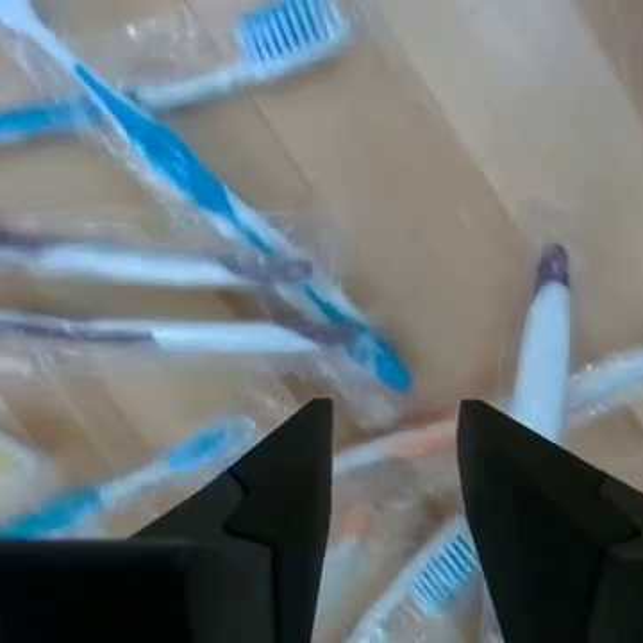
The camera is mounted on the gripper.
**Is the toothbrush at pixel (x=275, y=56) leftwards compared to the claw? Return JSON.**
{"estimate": true}

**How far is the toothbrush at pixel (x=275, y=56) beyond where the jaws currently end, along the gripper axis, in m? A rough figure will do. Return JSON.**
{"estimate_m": 0.09}

